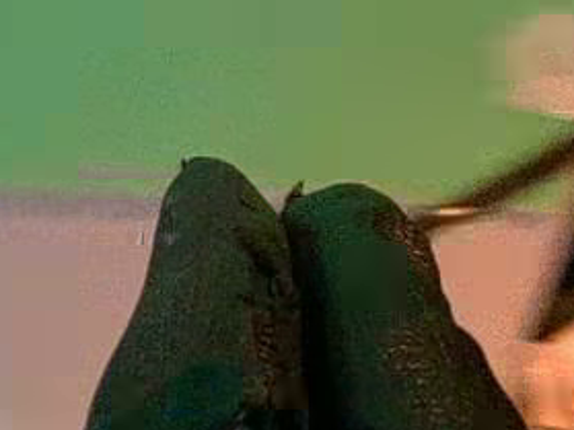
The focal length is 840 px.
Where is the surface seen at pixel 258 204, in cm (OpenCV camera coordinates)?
(-0.3, -0.1, 8.4)

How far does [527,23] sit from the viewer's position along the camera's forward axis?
0.887ft

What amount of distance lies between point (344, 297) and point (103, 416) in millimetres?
22

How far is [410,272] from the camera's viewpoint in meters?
0.08

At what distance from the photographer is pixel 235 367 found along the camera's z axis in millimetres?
62

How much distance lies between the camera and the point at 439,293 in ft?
0.25

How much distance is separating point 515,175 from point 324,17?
10.0cm

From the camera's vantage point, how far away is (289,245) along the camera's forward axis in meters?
0.08

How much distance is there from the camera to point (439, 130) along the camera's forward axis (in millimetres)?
305

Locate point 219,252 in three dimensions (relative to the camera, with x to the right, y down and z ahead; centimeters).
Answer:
(-0.6, 0.3, 7.2)

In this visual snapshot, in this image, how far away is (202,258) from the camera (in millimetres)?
72

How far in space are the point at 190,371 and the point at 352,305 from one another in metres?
0.02

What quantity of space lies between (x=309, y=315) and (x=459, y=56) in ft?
0.73

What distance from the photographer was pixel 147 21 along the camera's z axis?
275mm

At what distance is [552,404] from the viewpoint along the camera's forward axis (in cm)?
78.2

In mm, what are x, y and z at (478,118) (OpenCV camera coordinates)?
(68, -35, 300)
